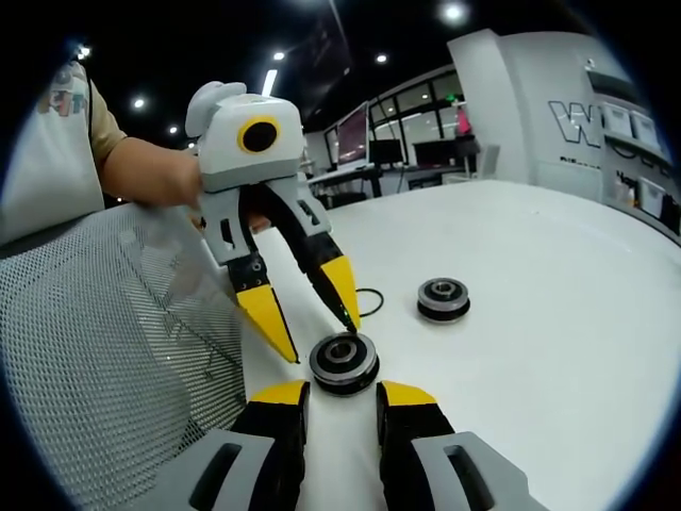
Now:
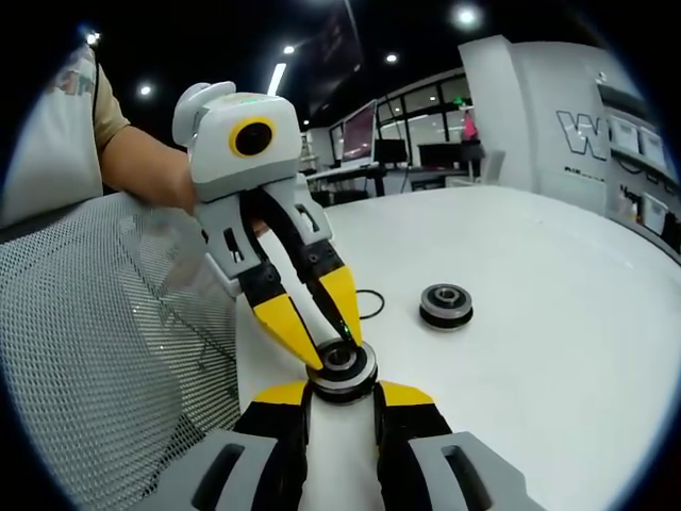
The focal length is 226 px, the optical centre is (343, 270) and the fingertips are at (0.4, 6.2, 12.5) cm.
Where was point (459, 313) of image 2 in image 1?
[456, 305]
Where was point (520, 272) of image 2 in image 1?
[517, 262]
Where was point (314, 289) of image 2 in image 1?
[315, 276]
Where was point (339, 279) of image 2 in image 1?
[340, 268]
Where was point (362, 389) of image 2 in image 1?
[364, 380]
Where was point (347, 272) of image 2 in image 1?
[346, 261]
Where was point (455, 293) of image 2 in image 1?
[452, 286]
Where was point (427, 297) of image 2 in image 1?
[424, 291]
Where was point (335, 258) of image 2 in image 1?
[335, 248]
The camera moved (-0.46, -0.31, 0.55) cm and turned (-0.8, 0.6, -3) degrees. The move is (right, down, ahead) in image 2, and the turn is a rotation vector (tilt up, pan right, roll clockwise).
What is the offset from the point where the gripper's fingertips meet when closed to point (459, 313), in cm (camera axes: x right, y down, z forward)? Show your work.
Same point in image 1: (456, 305)
Lens distortion: too large to triangulate
Depth ≈ 14.7 cm
Right of the camera ≈ 8.5 cm
Down from the camera ≈ 3.1 cm
From the fingertips = (right, down, depth) - fingertips = (8.5, 3.1, 14.7) - (0.4, 6.2, 12.5) = (8.1, -3.1, 2.2) cm
Between the fingers? no
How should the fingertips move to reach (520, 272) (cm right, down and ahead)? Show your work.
Same point in image 1: (517, 262)
Lens distortion: too large to triangulate
Depth ≈ 20.6 cm
Right of the camera ≈ 21.0 cm
Down from the camera ≈ 0.1 cm
From the fingertips = (right, down, depth) - fingertips = (21.0, 0.1, 20.6) - (0.4, 6.2, 12.5) = (20.6, -6.1, 8.1) cm
Between the fingers? no
